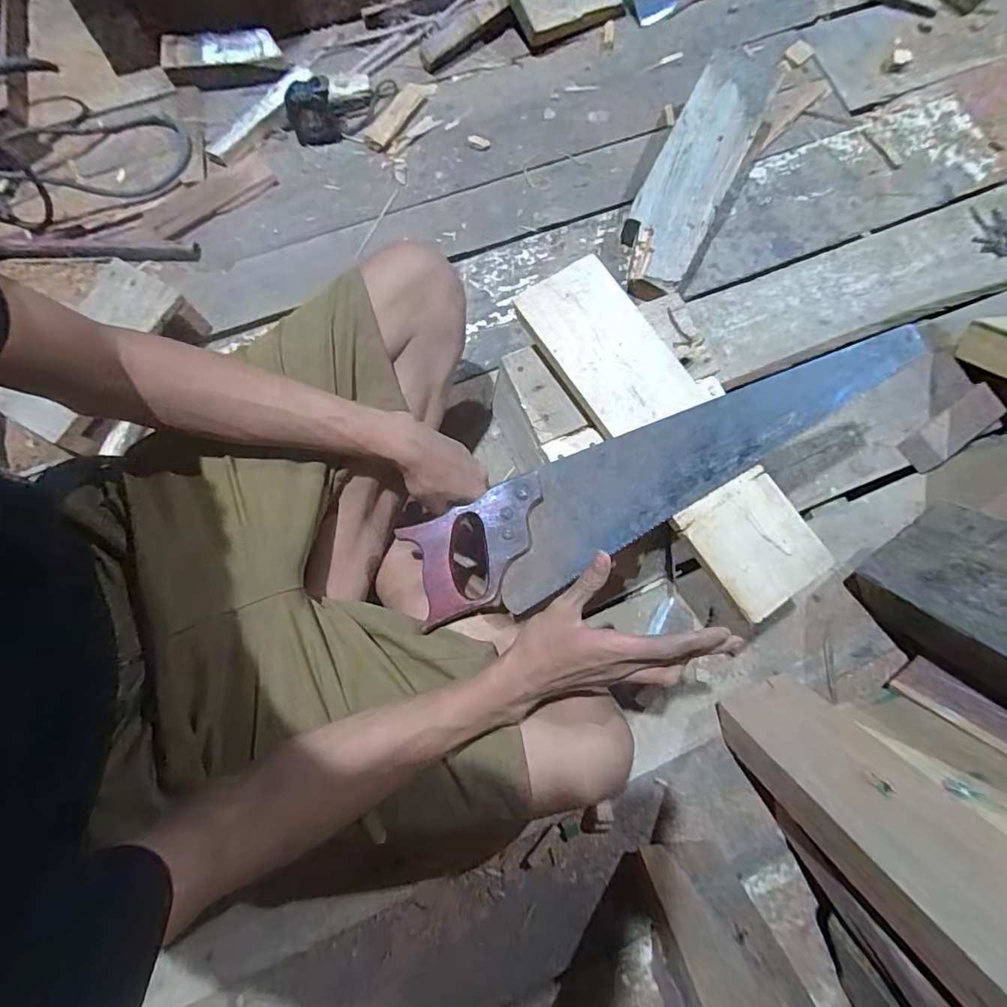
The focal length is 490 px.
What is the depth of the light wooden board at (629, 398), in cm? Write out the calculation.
Edge pixels: (542, 279), (793, 598)
Physical size ≈ 40.4 cm
Size in the image = sqrt((793 - 542)^2 + (598 - 279)^2) = 406 px
Depth = focal length * physical size / size in the image = 490 * 40.4 / 406 = 48.8 cm
